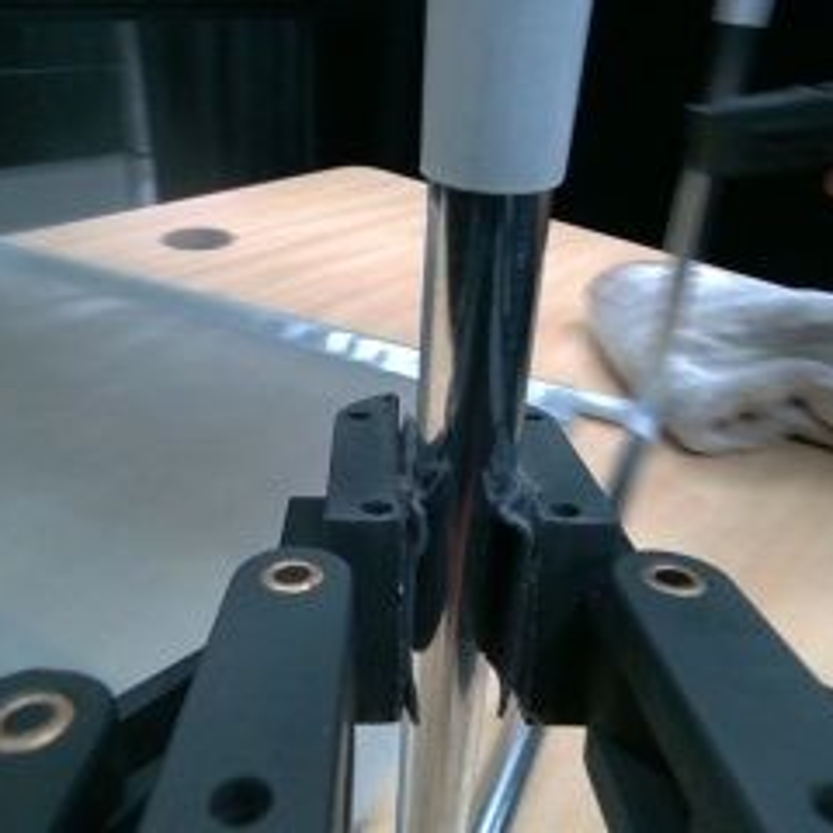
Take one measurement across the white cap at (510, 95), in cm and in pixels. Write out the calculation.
Physical span ≈ 1.4 cm
Edge pixels: (425, 93), (578, 98)
Apparent span = √((578 - 425)² + (98 - 93)²) = 153 px
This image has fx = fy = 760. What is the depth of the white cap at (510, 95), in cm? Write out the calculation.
Distance from the camera = focal length × physical span / apparent span = 760 × 1.4 / 153 = 7.0 cm
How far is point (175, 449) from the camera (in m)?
0.31
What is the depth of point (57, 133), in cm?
171.6
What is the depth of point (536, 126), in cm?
6.6
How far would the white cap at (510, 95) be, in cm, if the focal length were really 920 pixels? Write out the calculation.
Distance from the camera = focal length × physical span / apparent span = 920 × 1.4 / 153 = 8.4 cm
